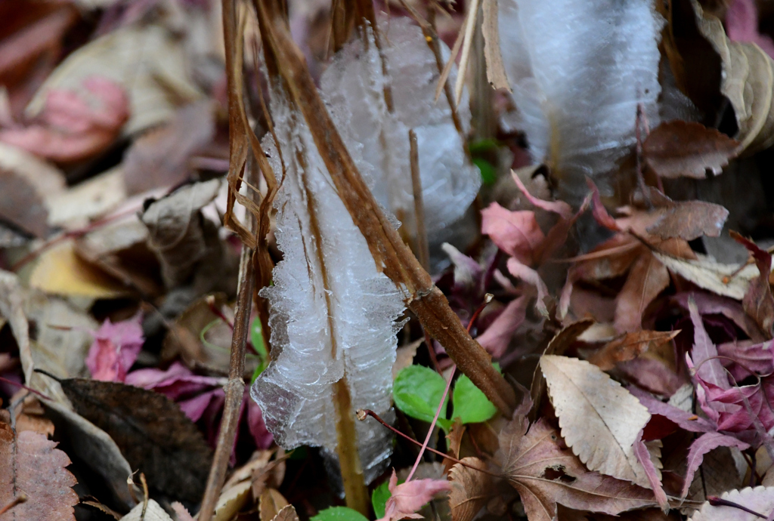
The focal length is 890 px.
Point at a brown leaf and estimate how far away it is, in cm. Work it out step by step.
Position in the image: (147, 433)
Opposite edges: (72, 378), (205, 480)
Size in the image = √((205 − 72)² + (480 − 378)²) = 168 px
Physical size ≈ 5.1 cm
Depth = focal length × physical size ÷ size in the image = 890 × 5.1 ÷ 168 = 27.0 cm
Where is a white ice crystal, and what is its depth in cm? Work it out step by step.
Position in the image: (322, 309)
Opposite edges: (276, 93), (368, 479)
Size in the image = √((368 − 276)² + (479 − 93)²) = 397 px
Physical size ≈ 10.6 cm
Depth = focal length × physical size ÷ size in the image = 890 × 10.6 ÷ 397 = 23.8 cm
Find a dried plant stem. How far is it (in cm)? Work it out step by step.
Position in the image: (418, 204)
Opposite edges: (412, 128), (425, 269)
Size in the image = √((425 − 412)² + (269 − 128)²) = 142 px
Physical size ≈ 4.4 cm
Depth = focal length × physical size ÷ size in the image = 890 × 4.4 ÷ 142 = 27.6 cm
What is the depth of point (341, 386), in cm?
24.3
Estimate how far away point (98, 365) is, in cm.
29.9
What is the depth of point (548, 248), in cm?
27.7
